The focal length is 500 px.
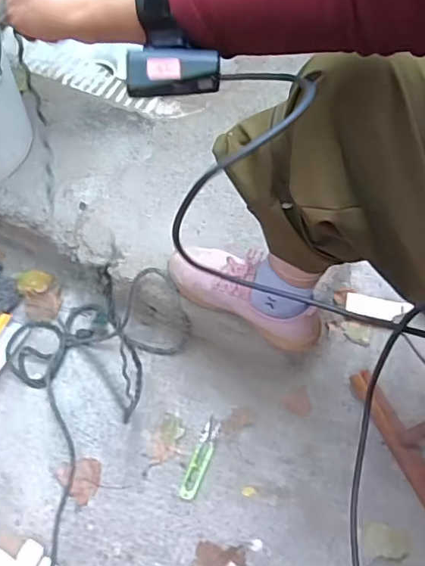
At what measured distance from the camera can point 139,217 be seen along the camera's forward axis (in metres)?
0.86

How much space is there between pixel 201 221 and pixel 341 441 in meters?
0.40

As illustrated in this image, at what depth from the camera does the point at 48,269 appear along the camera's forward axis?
0.94 m

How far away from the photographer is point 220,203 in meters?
0.88

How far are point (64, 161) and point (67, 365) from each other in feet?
1.22

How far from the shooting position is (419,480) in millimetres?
796

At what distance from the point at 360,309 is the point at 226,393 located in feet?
0.87

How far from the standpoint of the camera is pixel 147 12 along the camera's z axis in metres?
0.34

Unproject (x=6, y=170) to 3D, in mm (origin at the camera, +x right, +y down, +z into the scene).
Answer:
(-388, -214, 894)

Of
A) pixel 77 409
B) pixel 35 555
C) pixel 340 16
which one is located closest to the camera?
pixel 340 16

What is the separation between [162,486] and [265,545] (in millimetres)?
161

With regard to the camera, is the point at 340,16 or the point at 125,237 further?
the point at 125,237

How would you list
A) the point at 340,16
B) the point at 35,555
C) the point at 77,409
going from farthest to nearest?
the point at 77,409 > the point at 35,555 > the point at 340,16

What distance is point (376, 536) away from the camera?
2.537 feet

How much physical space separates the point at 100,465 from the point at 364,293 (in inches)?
20.14

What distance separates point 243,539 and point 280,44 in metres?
0.68

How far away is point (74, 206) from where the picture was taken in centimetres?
87.0

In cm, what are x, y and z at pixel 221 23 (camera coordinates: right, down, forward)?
(0.6, -18.2, 32.3)

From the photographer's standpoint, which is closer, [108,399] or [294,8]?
[294,8]

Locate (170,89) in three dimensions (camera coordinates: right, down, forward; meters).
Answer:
(-0.031, -0.146, 0.354)

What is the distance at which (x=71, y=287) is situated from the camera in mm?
930

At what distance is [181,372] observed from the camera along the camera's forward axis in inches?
34.27
